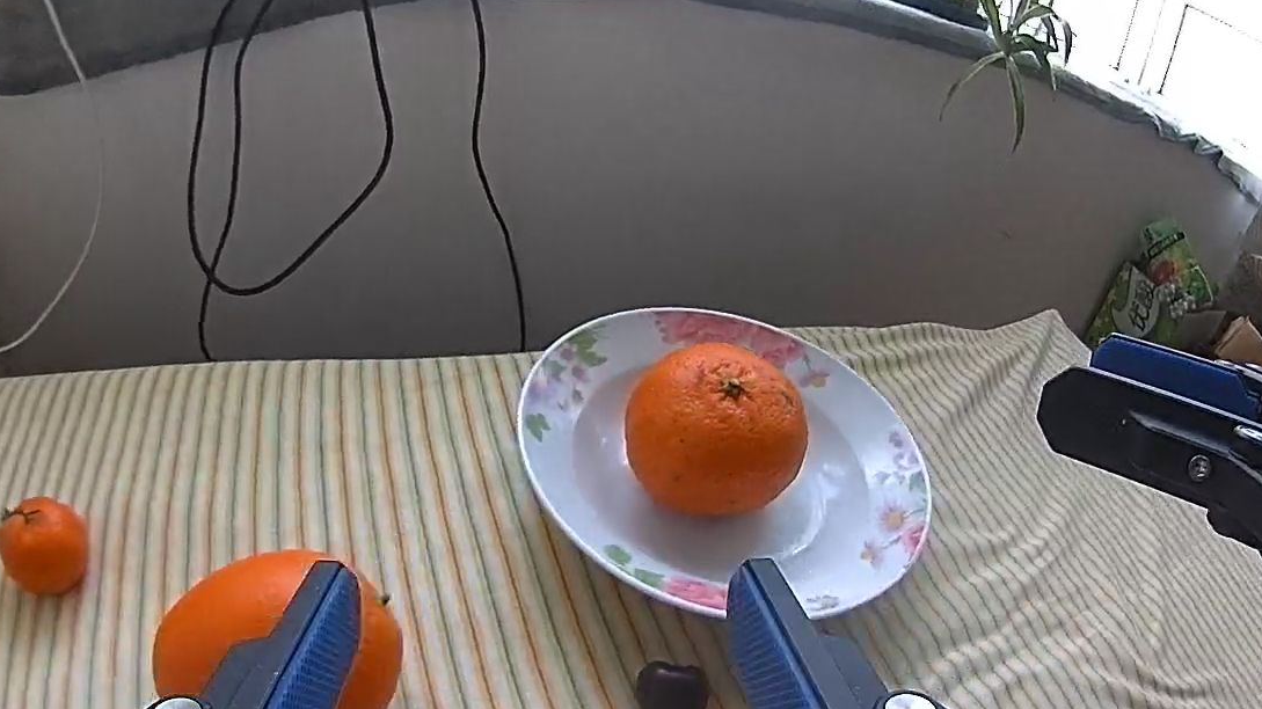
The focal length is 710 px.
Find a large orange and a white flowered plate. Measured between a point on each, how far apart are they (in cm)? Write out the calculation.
Large orange: at (715, 444), depth ~ 25.1 cm
White flowered plate: at (875, 517), depth ~ 27.4 cm
Offset in the image plane ~ 8.5 cm
Depth offset = 27.4 - 25.1 = 2.3 cm
Straight-line distance = sqrt(offset in the image plane**2 + depth offset**2) = sqrt(8.5**2 + 2.3**2) = 8.8 cm
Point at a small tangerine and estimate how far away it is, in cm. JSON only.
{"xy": [41, 542], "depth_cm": 20.6}
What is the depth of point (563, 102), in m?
0.433
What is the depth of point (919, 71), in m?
0.471
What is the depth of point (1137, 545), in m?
0.299
